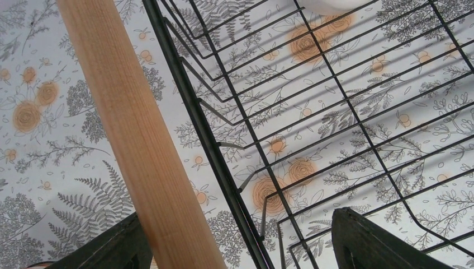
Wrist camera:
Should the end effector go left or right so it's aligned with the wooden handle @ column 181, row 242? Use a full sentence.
In the photo, the wooden handle is found to the left of the gripper.
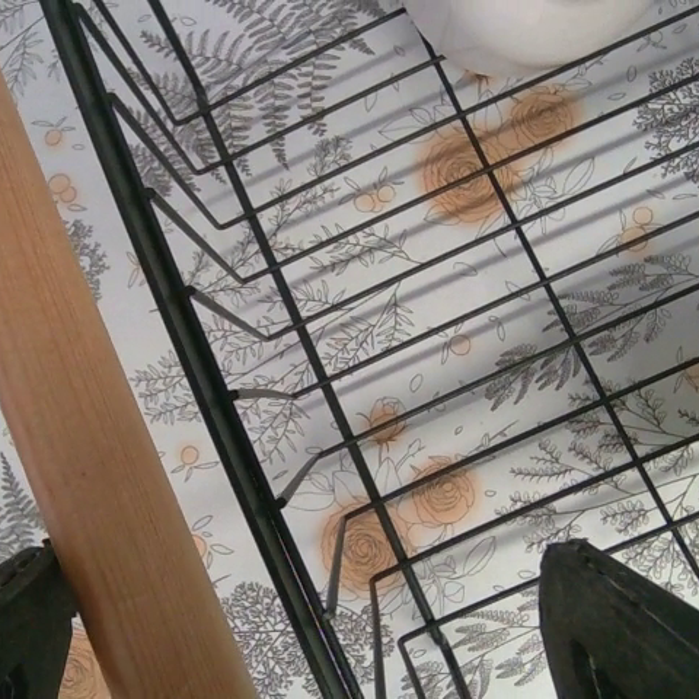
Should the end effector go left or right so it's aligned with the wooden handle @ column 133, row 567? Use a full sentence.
In the photo, the wooden handle is found to the left of the gripper.
